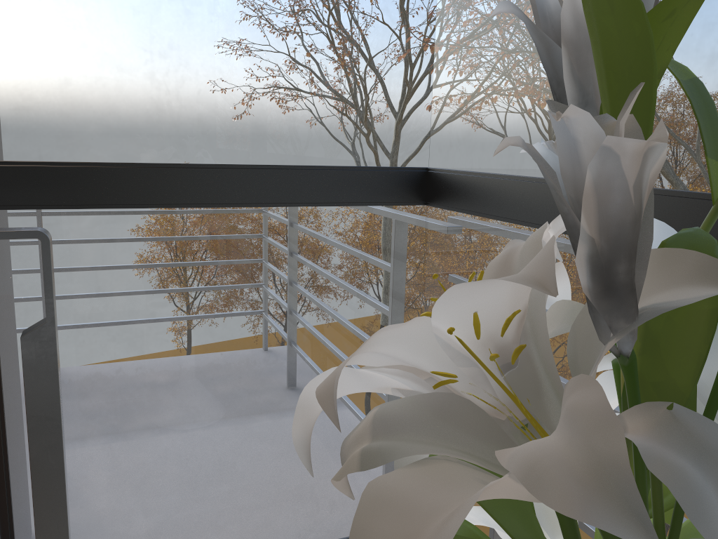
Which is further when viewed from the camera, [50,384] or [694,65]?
[694,65]

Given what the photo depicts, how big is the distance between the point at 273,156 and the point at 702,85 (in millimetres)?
3670

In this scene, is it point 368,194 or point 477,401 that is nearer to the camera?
point 477,401

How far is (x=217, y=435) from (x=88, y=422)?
1215 millimetres

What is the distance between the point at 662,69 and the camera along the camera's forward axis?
1.00 ft

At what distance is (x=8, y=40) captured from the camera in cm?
322

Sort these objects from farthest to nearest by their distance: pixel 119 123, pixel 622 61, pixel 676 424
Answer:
1. pixel 119 123
2. pixel 622 61
3. pixel 676 424

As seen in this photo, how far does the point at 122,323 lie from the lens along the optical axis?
22.0ft

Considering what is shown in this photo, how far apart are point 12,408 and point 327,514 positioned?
2.97m

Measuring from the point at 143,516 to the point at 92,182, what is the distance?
5163 mm

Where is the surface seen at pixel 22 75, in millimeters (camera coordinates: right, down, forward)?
(-1765, -983, 3258)

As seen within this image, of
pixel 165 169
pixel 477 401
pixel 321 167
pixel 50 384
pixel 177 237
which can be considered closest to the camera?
pixel 477 401

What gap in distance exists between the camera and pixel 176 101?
145 inches

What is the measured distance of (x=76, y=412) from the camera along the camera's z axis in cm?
597

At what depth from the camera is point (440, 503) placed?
0.26m

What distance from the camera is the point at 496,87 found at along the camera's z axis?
1417cm

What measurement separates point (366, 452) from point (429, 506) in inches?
2.3

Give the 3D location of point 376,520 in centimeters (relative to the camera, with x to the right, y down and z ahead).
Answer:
(1, 11, 26)

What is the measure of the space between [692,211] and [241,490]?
224 inches

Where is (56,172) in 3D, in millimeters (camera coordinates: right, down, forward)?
(-595, -179, 1223)

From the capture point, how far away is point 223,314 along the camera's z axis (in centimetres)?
713

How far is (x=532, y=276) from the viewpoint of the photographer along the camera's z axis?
0.27 m

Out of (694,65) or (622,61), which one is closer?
(622,61)
